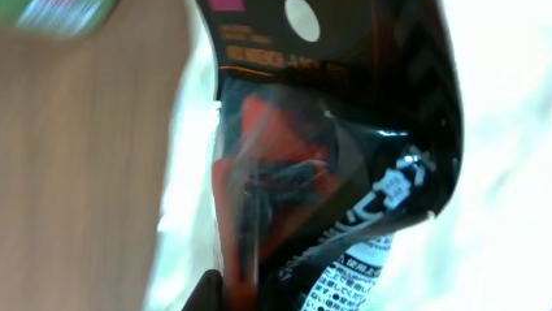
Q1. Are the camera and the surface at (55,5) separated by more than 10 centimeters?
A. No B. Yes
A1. B

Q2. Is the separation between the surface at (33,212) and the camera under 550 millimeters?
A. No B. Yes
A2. B

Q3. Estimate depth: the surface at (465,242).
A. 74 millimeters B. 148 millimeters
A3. B

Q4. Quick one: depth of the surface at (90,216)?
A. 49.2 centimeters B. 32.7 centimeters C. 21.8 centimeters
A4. C

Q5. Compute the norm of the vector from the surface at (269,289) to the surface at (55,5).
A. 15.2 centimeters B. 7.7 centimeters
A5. A

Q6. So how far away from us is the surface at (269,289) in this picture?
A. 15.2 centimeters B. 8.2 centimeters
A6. B

